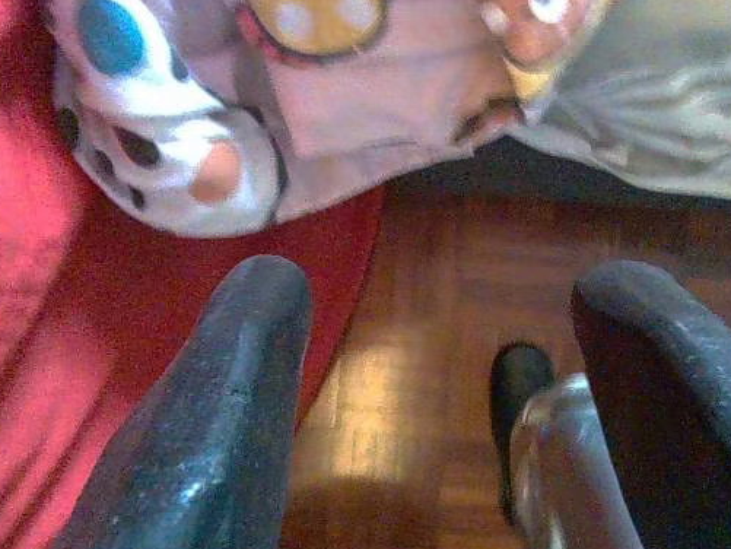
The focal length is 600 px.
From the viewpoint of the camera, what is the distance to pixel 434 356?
2.145ft

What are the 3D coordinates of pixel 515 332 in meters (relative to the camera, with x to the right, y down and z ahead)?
(0.164, 0.063, 0.641)

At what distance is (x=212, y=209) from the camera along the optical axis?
281mm

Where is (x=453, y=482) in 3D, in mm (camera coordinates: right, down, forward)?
(95, 227, 645)

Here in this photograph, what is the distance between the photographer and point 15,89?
231mm

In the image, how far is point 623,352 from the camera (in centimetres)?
8.3

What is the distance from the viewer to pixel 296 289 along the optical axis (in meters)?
0.095

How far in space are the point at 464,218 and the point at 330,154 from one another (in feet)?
1.258

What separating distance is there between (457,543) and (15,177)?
57.8 cm

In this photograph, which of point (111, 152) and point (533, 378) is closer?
point (111, 152)

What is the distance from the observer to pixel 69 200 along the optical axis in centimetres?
26.1

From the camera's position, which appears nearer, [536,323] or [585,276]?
[585,276]

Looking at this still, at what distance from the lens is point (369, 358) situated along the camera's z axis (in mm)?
665

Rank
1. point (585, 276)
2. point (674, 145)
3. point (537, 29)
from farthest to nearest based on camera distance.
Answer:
point (674, 145)
point (537, 29)
point (585, 276)

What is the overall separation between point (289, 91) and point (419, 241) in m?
0.405

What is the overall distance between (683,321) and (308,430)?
0.633 metres

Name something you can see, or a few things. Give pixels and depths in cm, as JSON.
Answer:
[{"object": "floor", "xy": [413, 329], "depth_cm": 65.7}]

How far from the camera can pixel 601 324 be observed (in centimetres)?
9.1
